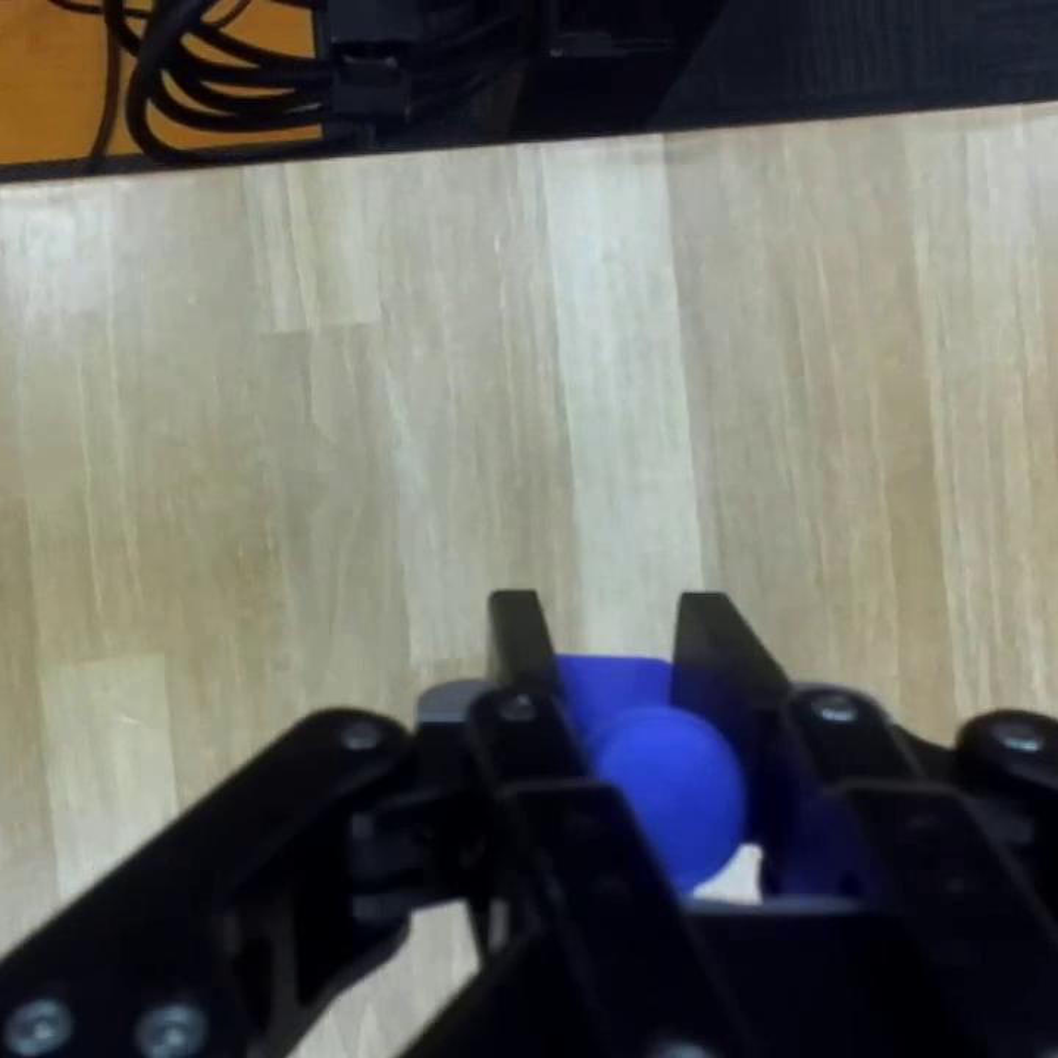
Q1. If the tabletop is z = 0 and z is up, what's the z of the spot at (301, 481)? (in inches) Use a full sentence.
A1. The spot at (301, 481) is 0.0 inches above the tabletop.

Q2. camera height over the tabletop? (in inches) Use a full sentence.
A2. The lens's height over the tabletop is 9.7 inches.

